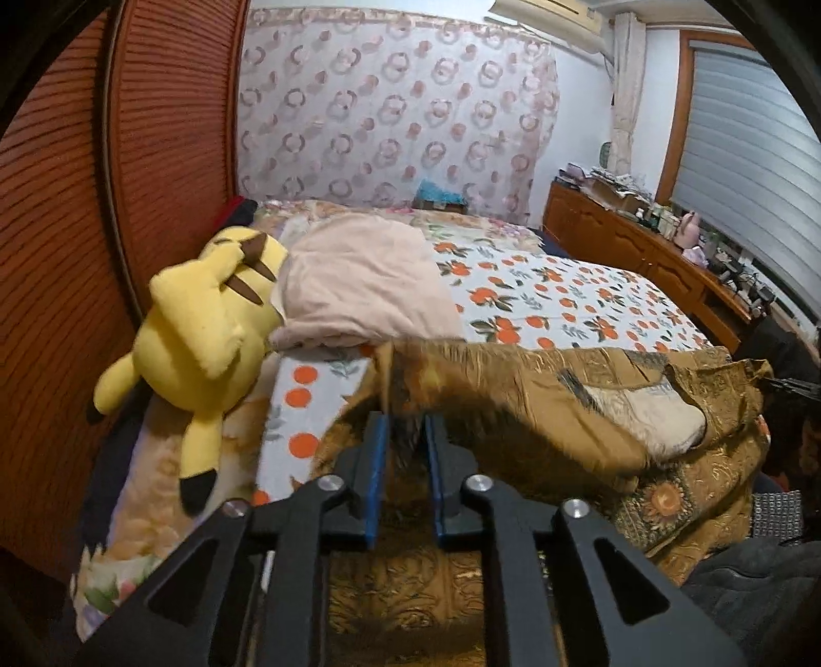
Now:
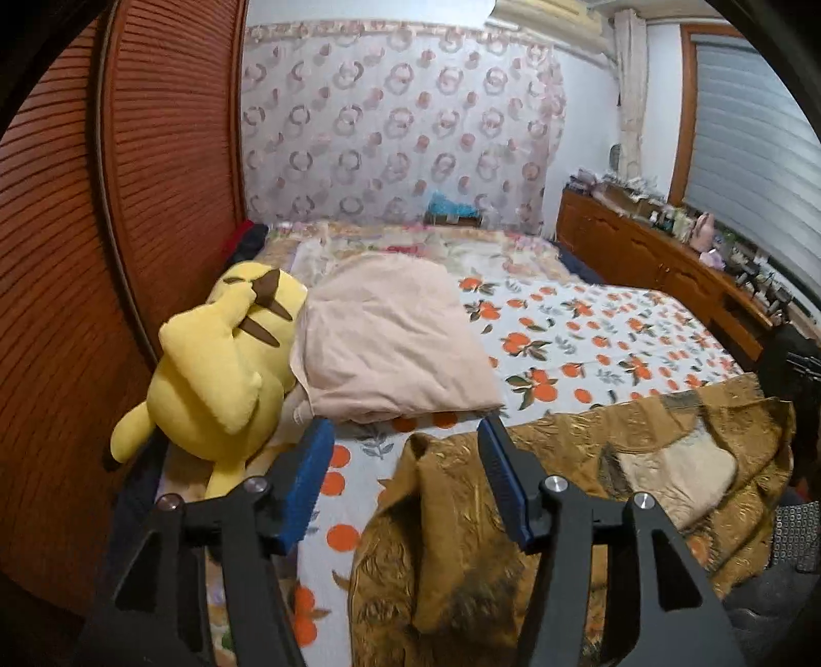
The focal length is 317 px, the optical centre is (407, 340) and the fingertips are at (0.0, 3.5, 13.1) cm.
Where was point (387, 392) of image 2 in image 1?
[355, 317]
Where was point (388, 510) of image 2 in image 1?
[348, 415]
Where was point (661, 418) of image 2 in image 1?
[624, 366]
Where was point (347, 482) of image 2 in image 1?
[313, 396]
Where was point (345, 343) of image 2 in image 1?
[322, 283]
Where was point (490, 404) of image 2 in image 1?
[452, 336]
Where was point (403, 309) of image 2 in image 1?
[377, 258]
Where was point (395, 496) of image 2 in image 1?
[355, 402]
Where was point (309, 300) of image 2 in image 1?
[293, 251]
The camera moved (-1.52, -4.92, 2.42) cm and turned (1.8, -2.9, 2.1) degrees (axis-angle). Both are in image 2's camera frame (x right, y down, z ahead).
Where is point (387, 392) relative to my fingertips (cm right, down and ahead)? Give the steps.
Match in image 1: (355, 317)
Lens distortion: small
Without the rotation = (355, 317) rotated by (-1.8, 2.9, -2.1) degrees = (371, 329)
Shift in y = 329 - 392 = -63 px
Pixels from centre = 329 - 340 = -11 px
Depth = (focal length * move down - pixels from centre * move ahead) / shift = (317 * (-4.92) - (-11) * 2.42) / (-63) = (-1559.64 - (-26.62)) / (-63) = -1533.02 / (-63) = 24.3 cm
Right of the camera = (x - centre x) * depth / focal length = (387 - 407) * 24.3 / 317 = -1.5 cm
Down from the camera = (y - centre y) * depth / focal length = (392 - 340) * 24.3 / 317 = 4.0 cm
From the fingertips = (right, down, depth) - fingertips = (-1.5, 4.0, 24.3) - (0.0, 3.5, 13.1) = (-1.5, 0.5, 11.2) cm
Between the fingers? no
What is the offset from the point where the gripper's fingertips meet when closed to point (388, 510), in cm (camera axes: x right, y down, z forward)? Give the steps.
Match in image 1: (348, 415)
Lens distortion: too large to triangulate
Estimated depth ~ 17.9 cm
Right of the camera ~ -1.2 cm
Down from the camera ~ 10.7 cm
From the fingertips = (right, down, depth) - fingertips = (-1.2, 10.7, 17.9) - (0.0, 3.5, 13.1) = (-1.2, 7.2, 4.8) cm
Between the fingers? no
